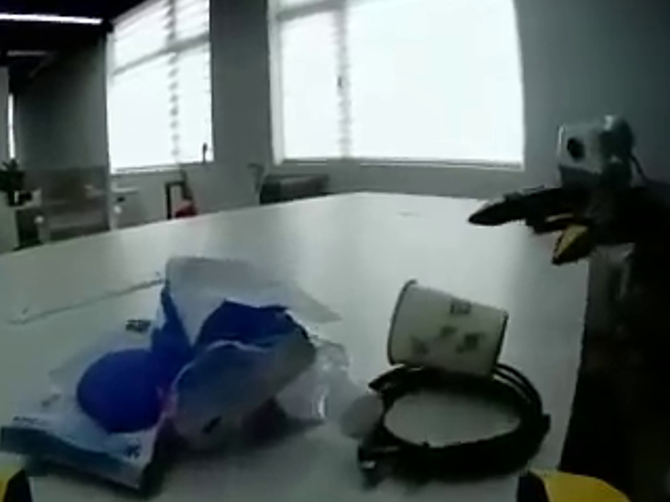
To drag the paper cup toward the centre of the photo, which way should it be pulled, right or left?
left
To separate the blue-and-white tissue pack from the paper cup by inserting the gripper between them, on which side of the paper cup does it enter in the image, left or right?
left
